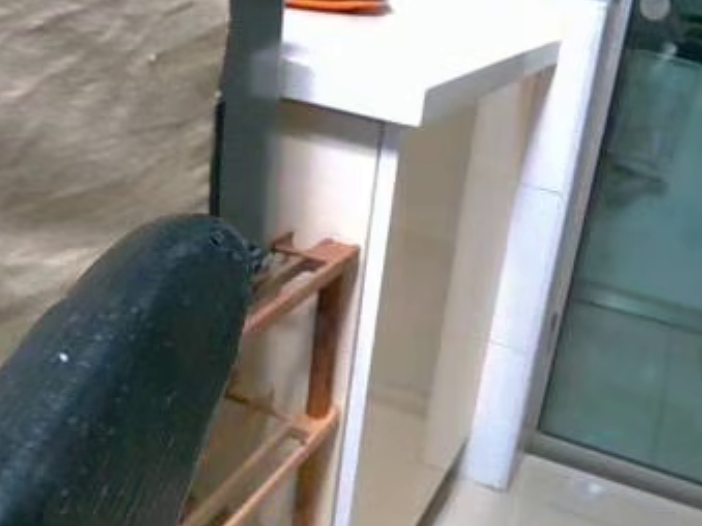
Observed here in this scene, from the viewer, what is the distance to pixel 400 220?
0.764 meters

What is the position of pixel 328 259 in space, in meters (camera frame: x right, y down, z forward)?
(-0.017, -0.003, 0.734)

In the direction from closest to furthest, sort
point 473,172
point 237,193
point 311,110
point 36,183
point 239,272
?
point 239,272
point 36,183
point 237,193
point 311,110
point 473,172

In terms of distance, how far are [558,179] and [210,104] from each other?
66.8 centimetres

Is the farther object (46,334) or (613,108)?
(613,108)

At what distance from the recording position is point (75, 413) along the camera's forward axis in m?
0.066

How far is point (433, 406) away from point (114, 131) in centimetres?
67.0

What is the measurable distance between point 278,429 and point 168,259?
71.3cm

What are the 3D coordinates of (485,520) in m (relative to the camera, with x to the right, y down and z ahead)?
(0.198, 0.372, 1.221)

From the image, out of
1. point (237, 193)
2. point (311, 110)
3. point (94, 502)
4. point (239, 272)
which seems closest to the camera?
point (94, 502)

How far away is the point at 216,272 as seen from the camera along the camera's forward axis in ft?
0.295

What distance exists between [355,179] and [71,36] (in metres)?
0.377

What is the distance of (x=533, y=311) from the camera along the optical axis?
1.130 metres

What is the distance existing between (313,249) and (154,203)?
0.284 meters

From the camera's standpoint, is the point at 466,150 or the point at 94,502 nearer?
the point at 94,502

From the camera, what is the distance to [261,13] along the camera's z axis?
53.0 cm

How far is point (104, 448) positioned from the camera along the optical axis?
0.068 meters

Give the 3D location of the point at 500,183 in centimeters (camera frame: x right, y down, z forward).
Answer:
(18.4, -9.7, 100.9)

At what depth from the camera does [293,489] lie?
0.834 m

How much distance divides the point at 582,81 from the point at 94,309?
1027mm

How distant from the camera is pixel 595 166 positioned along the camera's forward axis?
1.132 meters

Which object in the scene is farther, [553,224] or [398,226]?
[553,224]

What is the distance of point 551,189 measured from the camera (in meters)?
1.073
